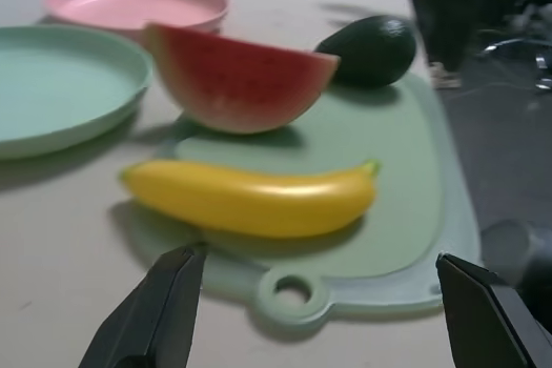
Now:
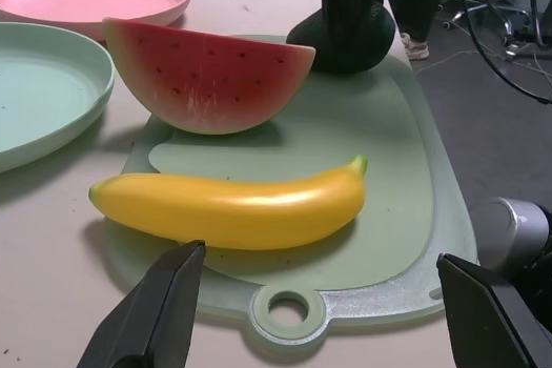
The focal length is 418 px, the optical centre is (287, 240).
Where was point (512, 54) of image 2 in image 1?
[544, 87]
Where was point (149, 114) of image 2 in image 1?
[179, 113]
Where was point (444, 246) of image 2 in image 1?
[447, 247]
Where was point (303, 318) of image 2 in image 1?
[306, 300]
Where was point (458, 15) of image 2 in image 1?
[491, 47]
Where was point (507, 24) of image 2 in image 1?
[539, 58]
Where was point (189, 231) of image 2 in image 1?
[207, 216]
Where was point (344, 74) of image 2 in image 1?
[366, 87]
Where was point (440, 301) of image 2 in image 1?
[438, 296]
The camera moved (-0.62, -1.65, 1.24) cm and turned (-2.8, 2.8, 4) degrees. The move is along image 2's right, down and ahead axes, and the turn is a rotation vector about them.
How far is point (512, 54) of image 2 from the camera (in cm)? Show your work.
Match in image 1: (544, 87)
Lens distortion: small
Corrected for the turn = (544, 87) rotated by (2.8, -2.8, -4) degrees = (510, 51)
Shift in y = 51 - 54 = -3 px, too small to triangulate
Estimated depth ≈ 216.3 cm
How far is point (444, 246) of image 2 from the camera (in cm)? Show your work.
Match in image 1: (447, 247)
Lens distortion: small
Corrected for the turn = (447, 247) rotated by (2.8, -2.8, -4) degrees = (424, 216)
Shift in y = 216 - 246 = -30 px
Pixels from centre = 216 - 240 = -24 px
Depth = (focal length · move down - pixels from centre · move ahead) / shift = (418 · (-1.65) - (-24) · 1.24) / (-30) = (-689.7 - (-29.76)) / (-30) = -659.94 / (-30) = 22.0 cm
